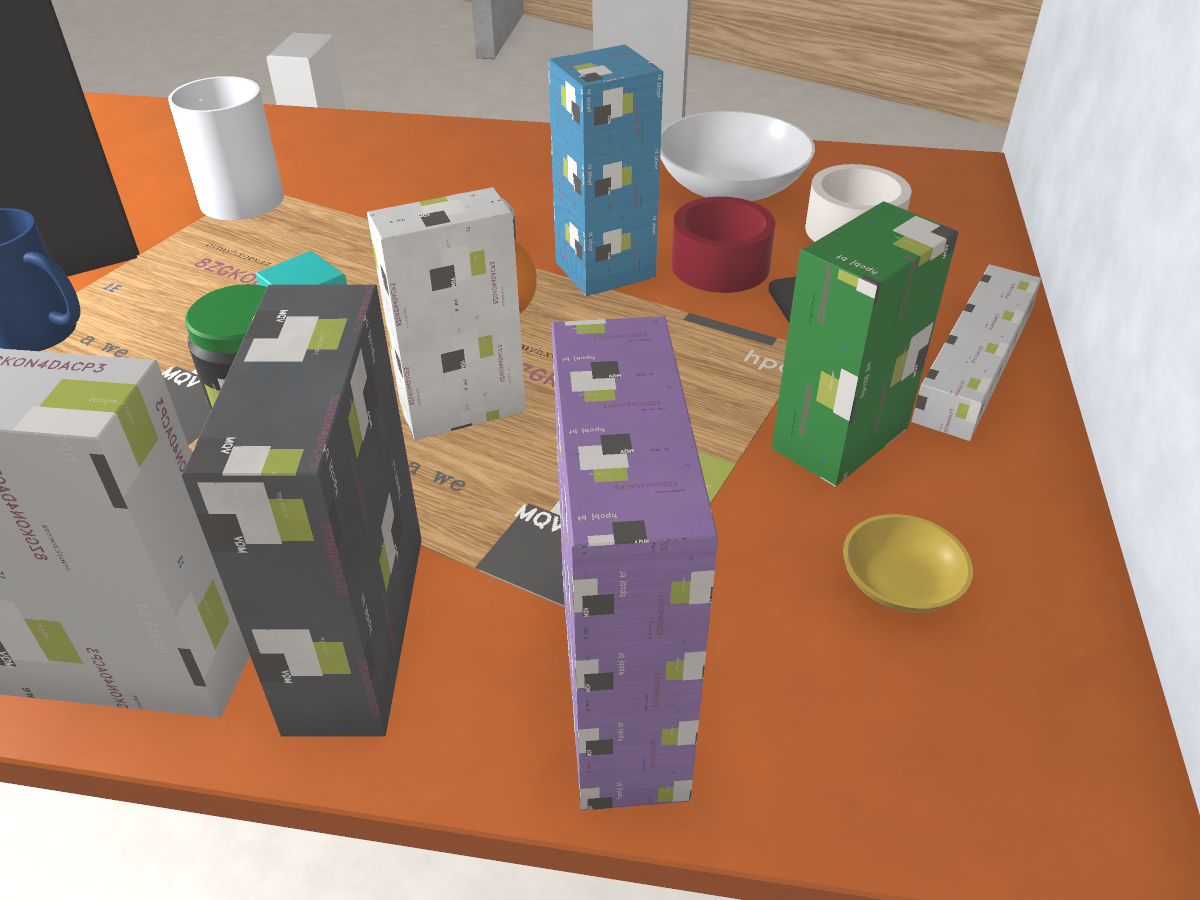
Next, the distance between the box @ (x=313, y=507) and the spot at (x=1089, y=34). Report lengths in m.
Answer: 0.795
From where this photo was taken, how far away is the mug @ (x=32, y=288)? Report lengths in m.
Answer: 0.836
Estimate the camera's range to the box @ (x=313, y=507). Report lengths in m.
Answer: 0.460
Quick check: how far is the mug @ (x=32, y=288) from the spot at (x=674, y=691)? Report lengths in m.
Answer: 0.662
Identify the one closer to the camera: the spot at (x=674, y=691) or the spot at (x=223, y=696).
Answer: spot at (x=674, y=691)
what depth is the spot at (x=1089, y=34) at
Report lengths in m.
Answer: 0.880
